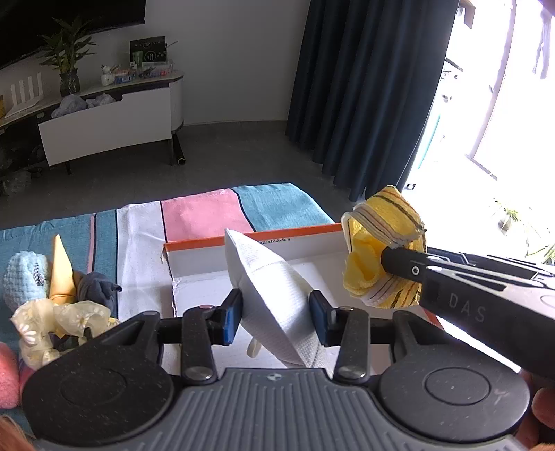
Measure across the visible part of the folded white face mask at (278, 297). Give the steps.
Actual size ≈ 3.7 cm
Edge pixels: (243, 305), (313, 290)
Size in pixels = √((313 - 243)² + (305 - 290)²) = 72 px
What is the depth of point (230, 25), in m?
1.025
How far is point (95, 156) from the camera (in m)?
1.143
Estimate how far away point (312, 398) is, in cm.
5.1
